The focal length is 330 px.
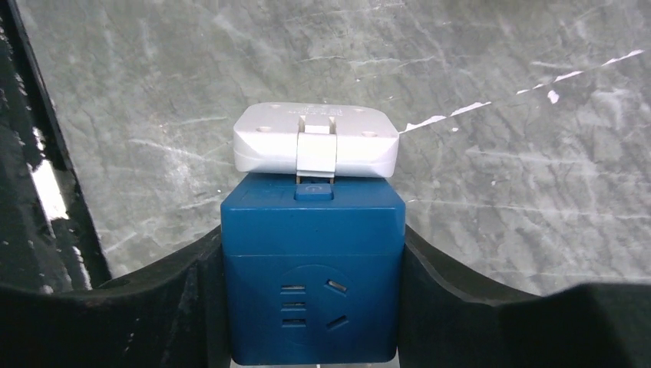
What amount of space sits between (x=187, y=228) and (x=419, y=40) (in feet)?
0.520

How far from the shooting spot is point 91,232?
0.166 metres

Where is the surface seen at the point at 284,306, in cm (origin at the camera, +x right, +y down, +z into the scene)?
(-1.5, 4.0, 10.6)

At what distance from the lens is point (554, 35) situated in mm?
187

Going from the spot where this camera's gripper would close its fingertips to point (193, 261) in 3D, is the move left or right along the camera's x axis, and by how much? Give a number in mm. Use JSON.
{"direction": "left", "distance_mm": 32}

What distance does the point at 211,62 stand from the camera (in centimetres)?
17.2

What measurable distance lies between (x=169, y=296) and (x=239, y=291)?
0.032 m

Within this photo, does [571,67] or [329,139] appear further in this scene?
[571,67]

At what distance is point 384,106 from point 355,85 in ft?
0.062

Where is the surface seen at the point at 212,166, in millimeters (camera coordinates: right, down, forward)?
(-61, -8, 171)

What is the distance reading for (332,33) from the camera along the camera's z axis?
17.7 cm

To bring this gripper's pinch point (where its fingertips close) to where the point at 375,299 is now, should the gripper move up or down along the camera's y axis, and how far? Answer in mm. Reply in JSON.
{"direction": "down", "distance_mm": 19}

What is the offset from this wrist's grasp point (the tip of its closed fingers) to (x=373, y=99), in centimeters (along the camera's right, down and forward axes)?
(2.8, -6.3, 2.9)

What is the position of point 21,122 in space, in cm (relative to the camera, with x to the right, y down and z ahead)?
(-15.3, -3.0, 16.3)

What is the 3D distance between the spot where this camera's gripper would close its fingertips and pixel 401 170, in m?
0.058

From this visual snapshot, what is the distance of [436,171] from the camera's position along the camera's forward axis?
7.09 inches

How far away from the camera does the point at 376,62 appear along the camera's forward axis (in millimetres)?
179

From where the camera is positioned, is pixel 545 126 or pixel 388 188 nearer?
pixel 388 188

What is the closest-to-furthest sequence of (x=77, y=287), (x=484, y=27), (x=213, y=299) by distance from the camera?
(x=213, y=299) < (x=77, y=287) < (x=484, y=27)

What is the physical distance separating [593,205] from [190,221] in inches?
8.74

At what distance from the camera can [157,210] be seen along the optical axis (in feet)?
0.552

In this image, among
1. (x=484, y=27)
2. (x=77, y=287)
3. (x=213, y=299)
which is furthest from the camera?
(x=484, y=27)

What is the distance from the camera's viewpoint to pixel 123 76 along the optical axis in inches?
6.62

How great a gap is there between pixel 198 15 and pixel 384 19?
9.8cm

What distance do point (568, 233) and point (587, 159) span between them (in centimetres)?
4.4

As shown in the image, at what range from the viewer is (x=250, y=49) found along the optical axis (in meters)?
0.173

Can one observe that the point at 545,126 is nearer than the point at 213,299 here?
No
